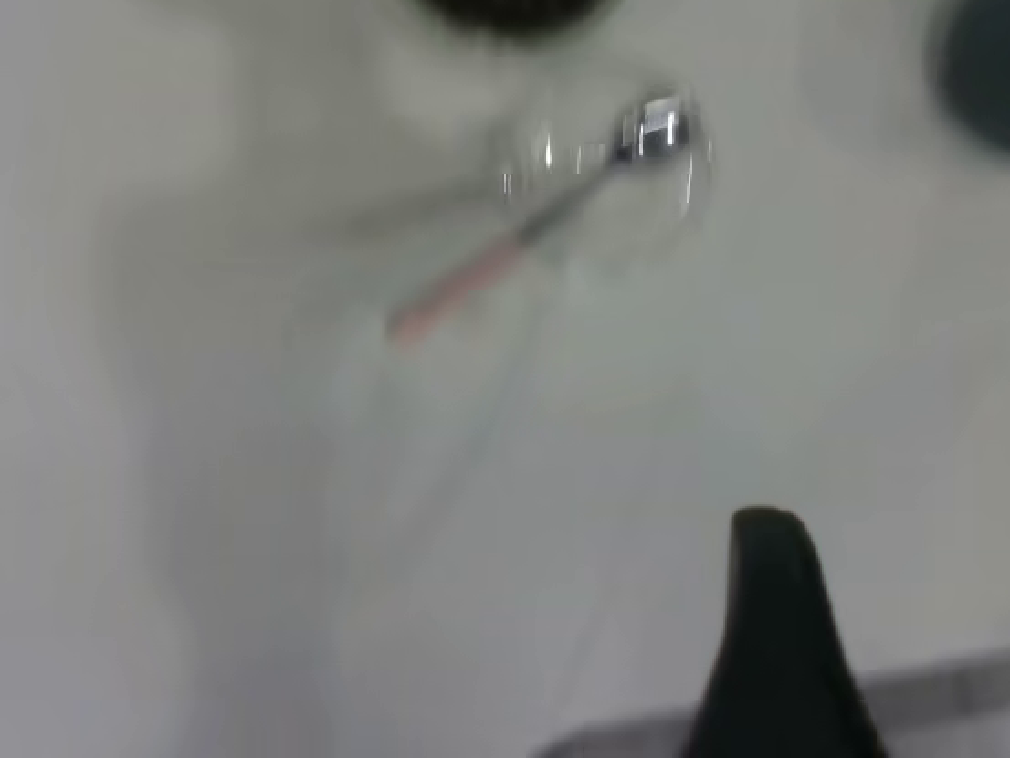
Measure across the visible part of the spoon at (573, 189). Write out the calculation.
Real size: about 14.8 cm
Endpoints: (389, 320), (691, 107)
Apparent size = sqrt((691 - 389)^2 + (320 - 107)^2) = 370 px
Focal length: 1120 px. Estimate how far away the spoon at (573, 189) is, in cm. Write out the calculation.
Depth = focal length * real size / apparent size = 1120 * 14.8 / 370 = 44.8 cm
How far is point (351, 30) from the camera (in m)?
0.420
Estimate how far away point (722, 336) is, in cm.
47.7
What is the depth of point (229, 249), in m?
0.428
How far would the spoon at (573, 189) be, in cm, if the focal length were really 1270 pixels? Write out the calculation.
Depth = focal length * real size / apparent size = 1270 * 14.8 / 370 = 50.8 cm
